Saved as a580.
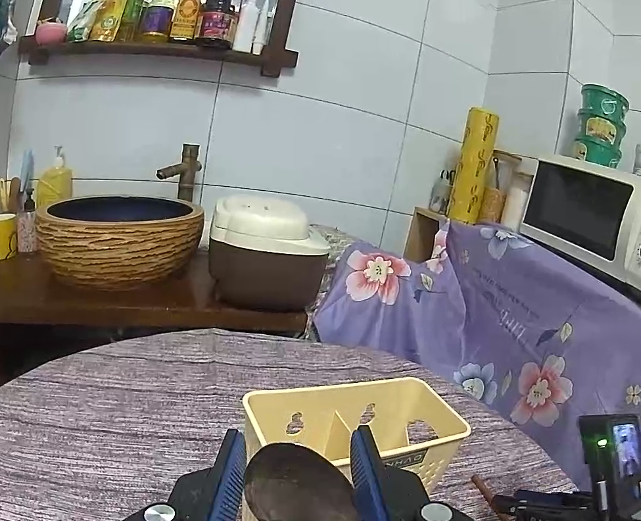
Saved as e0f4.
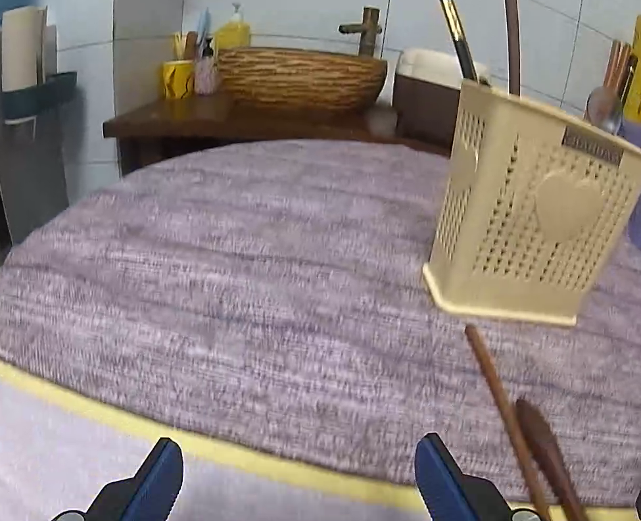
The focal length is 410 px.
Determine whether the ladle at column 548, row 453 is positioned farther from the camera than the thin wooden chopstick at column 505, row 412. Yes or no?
No
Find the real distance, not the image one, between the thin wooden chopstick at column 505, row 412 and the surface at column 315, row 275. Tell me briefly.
Approximately 6.3 inches.
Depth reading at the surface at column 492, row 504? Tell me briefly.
Close to 2.9 inches.
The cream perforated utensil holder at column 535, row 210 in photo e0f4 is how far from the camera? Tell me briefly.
Close to 9.2 inches.
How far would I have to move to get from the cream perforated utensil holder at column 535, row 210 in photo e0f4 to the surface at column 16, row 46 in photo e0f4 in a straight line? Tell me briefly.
About 32.7 inches apart.
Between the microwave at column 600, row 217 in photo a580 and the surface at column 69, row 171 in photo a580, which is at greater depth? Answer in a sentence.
The surface at column 69, row 171 in photo a580, it's more distant.
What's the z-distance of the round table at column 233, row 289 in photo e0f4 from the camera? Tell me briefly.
Looks like 10.6 inches.
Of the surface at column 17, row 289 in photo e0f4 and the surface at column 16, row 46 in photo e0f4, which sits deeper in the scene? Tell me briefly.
The surface at column 16, row 46 in photo e0f4.
